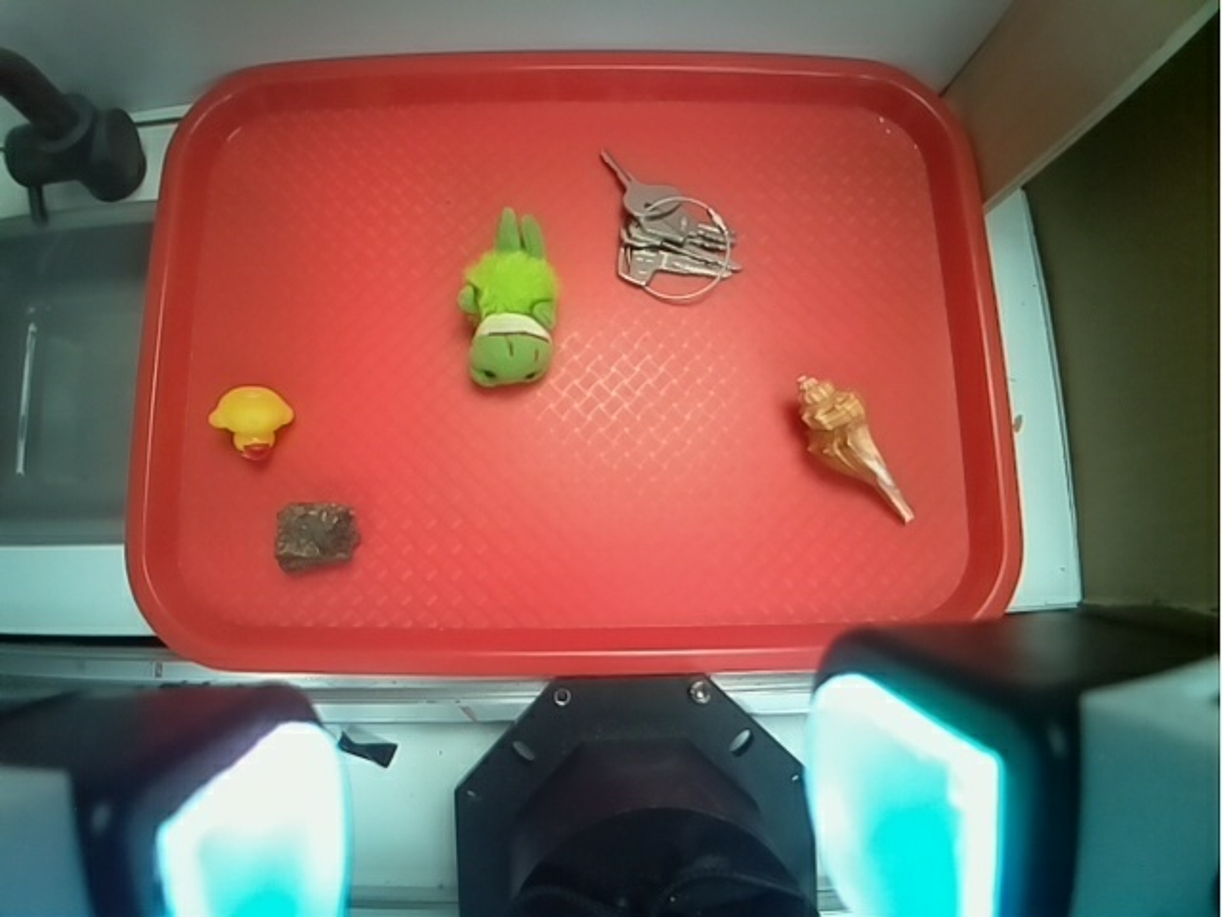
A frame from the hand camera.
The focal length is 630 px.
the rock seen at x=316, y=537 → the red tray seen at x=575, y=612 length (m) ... 0.115
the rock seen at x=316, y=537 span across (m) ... 0.034
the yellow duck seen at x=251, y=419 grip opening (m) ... 0.028
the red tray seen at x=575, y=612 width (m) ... 0.395
